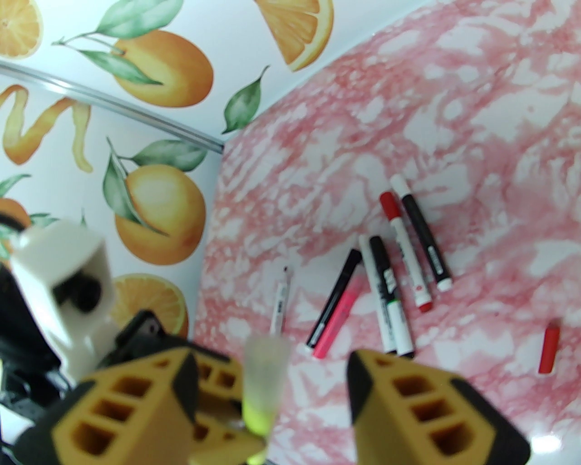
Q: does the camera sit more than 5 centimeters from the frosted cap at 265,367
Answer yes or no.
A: yes
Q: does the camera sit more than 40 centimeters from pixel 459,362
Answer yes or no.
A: no
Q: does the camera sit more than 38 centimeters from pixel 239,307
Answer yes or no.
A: yes
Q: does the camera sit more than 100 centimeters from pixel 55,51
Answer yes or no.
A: no
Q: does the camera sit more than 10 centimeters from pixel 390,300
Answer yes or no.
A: yes
